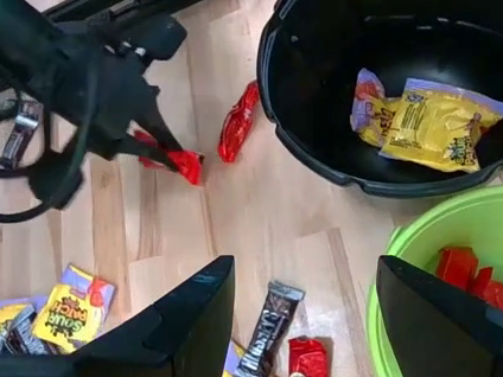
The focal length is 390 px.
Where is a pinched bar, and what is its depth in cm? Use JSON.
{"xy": [189, 167], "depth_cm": 37.5}
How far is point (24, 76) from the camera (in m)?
0.270
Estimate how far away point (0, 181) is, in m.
0.485
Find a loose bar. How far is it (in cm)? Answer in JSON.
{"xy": [236, 122], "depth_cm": 37.0}
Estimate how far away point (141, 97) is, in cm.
29.9
